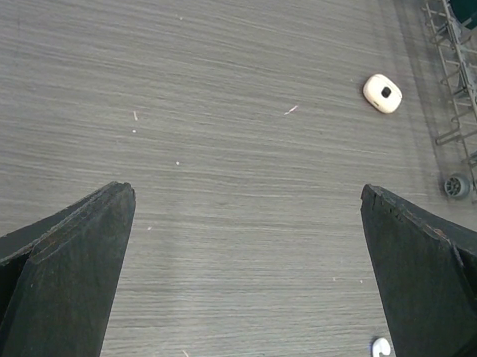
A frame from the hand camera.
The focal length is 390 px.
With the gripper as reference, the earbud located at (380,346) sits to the right.
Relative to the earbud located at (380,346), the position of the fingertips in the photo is higher.
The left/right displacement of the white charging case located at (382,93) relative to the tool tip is 17.5 centimetres right.
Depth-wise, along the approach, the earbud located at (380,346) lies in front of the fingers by 1.3 centimetres.
